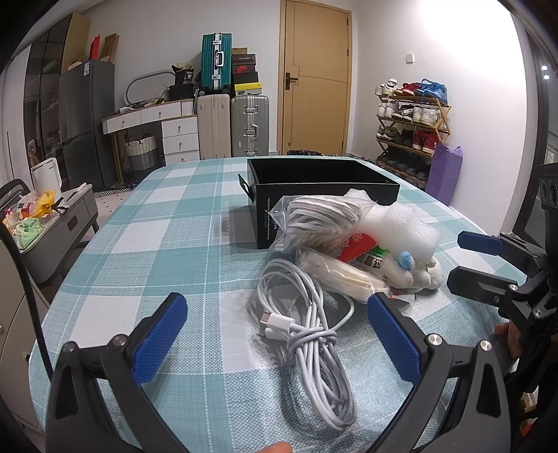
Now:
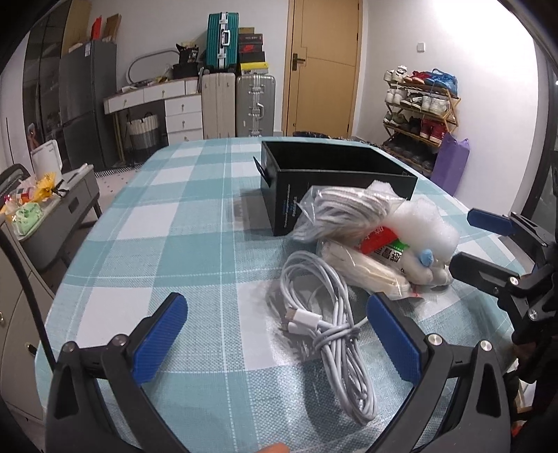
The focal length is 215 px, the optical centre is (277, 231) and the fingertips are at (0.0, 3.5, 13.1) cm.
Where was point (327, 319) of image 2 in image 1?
[303, 324]
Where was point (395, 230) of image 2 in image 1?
[373, 236]
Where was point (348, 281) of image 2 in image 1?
[325, 287]
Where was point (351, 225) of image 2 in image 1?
[324, 232]
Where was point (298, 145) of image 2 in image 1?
[280, 160]
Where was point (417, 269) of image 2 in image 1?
[396, 273]
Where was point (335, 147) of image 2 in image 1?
[316, 161]
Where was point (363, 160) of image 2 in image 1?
[343, 171]
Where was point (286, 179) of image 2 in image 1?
[265, 193]
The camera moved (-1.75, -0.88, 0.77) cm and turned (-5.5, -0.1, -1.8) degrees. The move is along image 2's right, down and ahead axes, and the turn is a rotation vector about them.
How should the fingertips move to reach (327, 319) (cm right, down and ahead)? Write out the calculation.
In image 1: (303, 324)
Lens distortion: too large to triangulate
Depth ≈ 15.0 cm
Right of the camera ≈ 3.8 cm
Down from the camera ≈ 6.6 cm
Offset = (right, down, depth) − fingertips = (3.8, 6.6, 15.0) − (0.0, 3.5, 13.1) = (3.8, 3.1, 1.9) cm
If I closed now, would that point be between the fingertips? no
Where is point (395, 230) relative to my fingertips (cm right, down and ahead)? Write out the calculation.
In image 1: (373, 236)
Lens distortion: too large to triangulate
Depth ≈ 14.4 cm
Right of the camera ≈ 8.8 cm
Down from the camera ≈ -0.1 cm
Offset = (right, down, depth) − fingertips = (8.8, -0.1, 14.4) − (0.0, 3.5, 13.1) = (8.8, -3.6, 1.3) cm
If I closed now, would that point be between the fingertips? no
